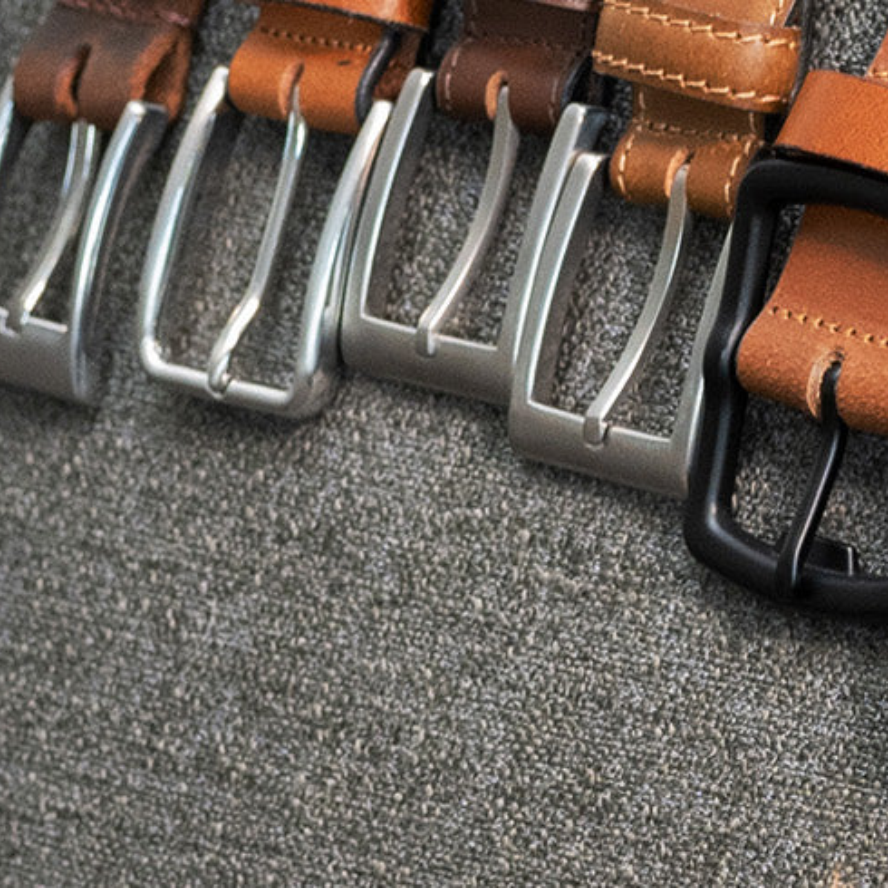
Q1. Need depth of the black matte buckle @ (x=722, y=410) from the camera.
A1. In camera coordinates, the black matte buckle @ (x=722, y=410) has a depth of 467 millimeters.

